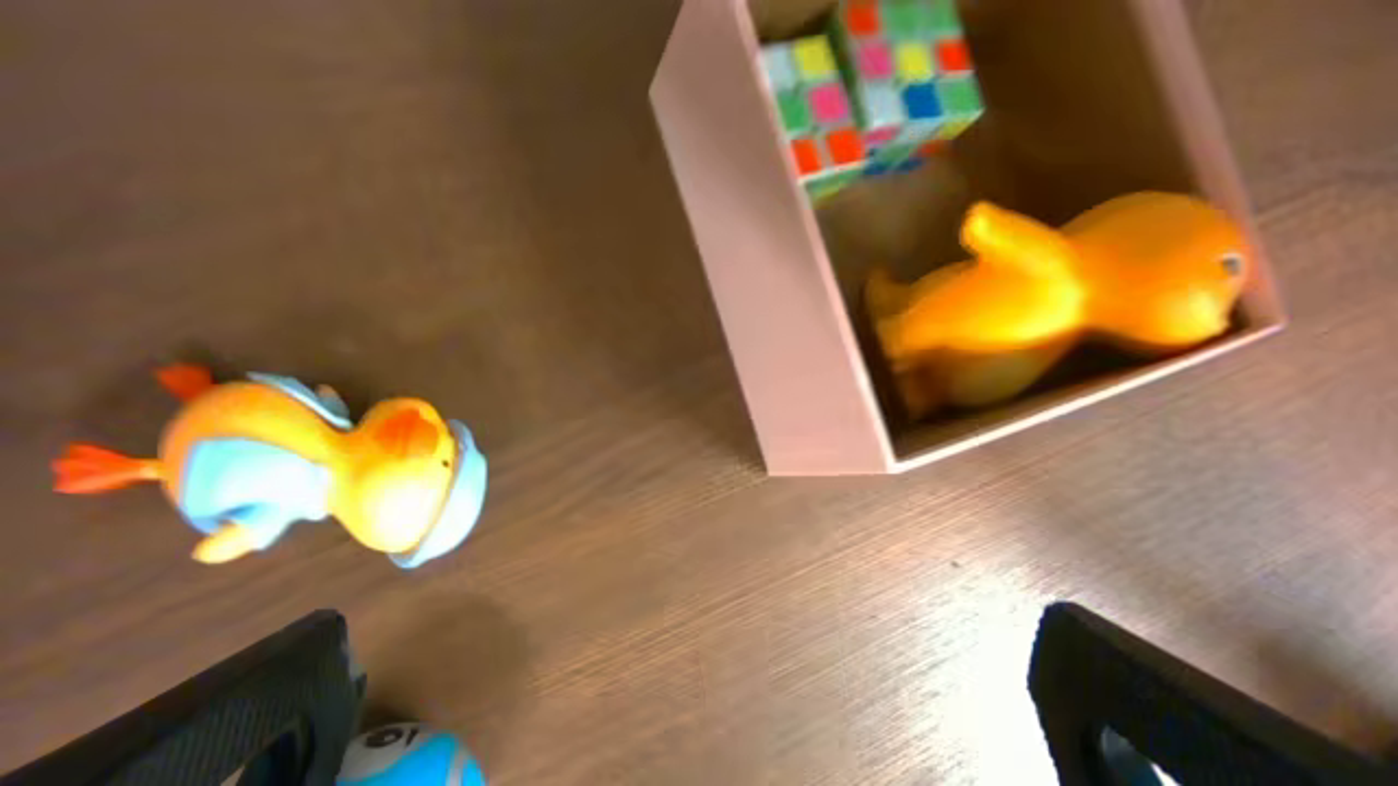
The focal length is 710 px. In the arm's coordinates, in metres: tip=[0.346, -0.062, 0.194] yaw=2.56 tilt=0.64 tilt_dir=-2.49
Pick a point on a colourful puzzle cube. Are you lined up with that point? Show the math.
Colourful puzzle cube: at (905, 57)
Going straight down, the gripper lands at: (577, 545)
Offset right in the image: about 0.125 m
Offset up in the image: about 0.203 m
Image right, in the arm's axes = (cos(yaw), sin(yaw)) = (cos(2.56), sin(2.56)) = (-0.836, 0.549)
Image up, in the arm's axes = (-sin(yaw), cos(yaw)) = (-0.549, -0.836)
Move = offset right * image right + offset up * image up = 0.125 * (-0.836, 0.549) + 0.203 * (-0.549, -0.836) = (-0.216, -0.101) m
Goal = tip + move = (0.346, -0.062) + (-0.216, -0.101) = (0.130, -0.163) m
Length of the move = sqrt((-0.216)^2 + (-0.101)^2) = 0.238 m
Lined up (within 0.02 m)? 0.238 >= 0.02, so no
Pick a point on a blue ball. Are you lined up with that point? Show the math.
Blue ball: at (420, 749)
Going straight down, the gripper lands at: (577, 545)
Offset right in the image: about -0.052 m
Offset up in the image: about -0.064 m
Image right, in the arm's axes = (cos(yaw), sin(yaw)) = (cos(2.56), sin(2.56)) = (-0.836, 0.549)
Image up, in the arm's axes = (-sin(yaw), cos(yaw)) = (-0.549, -0.836)
Move = offset right * image right + offset up * image up = -0.052 * (-0.836, 0.549) + (-0.064) * (-0.549, -0.836) = (0.079, 0.025) m
Goal = tip + move = (0.346, -0.062) + (0.079, 0.025) = (0.425, -0.037) m
Length of the move = sqrt(0.079^2 + 0.025^2) = 0.083 m
Lined up (within 0.02 m)? 0.083 >= 0.02, so no
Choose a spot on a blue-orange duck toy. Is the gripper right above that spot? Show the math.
Blue-orange duck toy: at (269, 466)
Going straight down, the gripper lands at: (577, 545)
Offset right in the image: about -0.101 m
Offset up in the image: about 0.028 m
Image right, in the arm's axes = (cos(yaw), sin(yaw)) = (cos(2.56), sin(2.56)) = (-0.836, 0.549)
Image up, in the arm's axes = (-sin(yaw), cos(yaw)) = (-0.549, -0.836)
Move = offset right * image right + offset up * image up = -0.101 * (-0.836, 0.549) + 0.028 * (-0.549, -0.836) = (0.069, -0.079) m
Goal = tip + move = (0.346, -0.062) + (0.069, -0.079) = (0.415, -0.141) m
Length of the move = sqrt(0.069^2 + (-0.079)^2) = 0.105 m
Lined up (within 0.02 m)? 0.105 >= 0.02, so no
